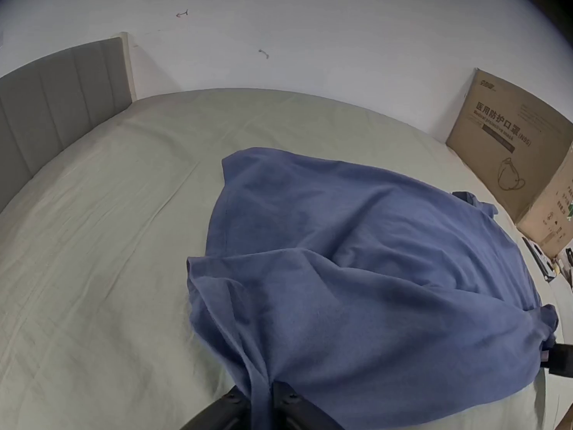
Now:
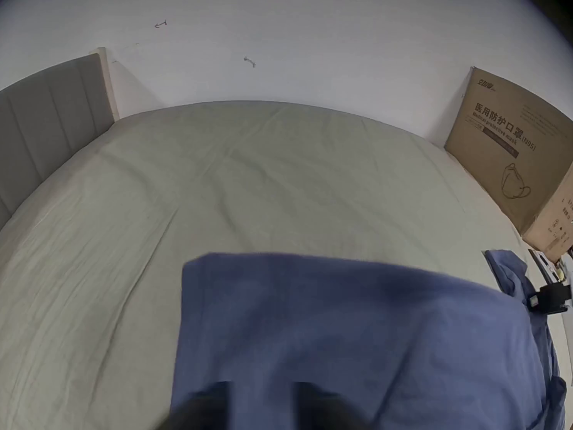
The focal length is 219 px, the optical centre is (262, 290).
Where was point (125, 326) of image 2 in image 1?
[151, 235]
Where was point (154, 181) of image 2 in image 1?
[178, 142]
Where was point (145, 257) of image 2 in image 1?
[172, 190]
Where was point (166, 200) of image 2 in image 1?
[190, 155]
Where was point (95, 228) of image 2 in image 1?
[124, 174]
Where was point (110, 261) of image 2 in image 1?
[139, 194]
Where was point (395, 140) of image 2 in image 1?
[396, 130]
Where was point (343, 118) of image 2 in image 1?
[348, 108]
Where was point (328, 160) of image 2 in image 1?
[330, 137]
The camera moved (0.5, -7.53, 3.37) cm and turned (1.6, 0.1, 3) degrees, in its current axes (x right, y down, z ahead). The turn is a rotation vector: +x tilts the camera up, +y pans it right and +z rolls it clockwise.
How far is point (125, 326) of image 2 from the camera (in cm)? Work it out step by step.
In image 1: (151, 235)
Lens distortion: too large to triangulate
Estimated depth ≈ 16.6 cm
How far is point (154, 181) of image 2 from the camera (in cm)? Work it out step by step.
In image 1: (178, 142)
Lens distortion: too large to triangulate
Estimated depth ≈ 28.2 cm
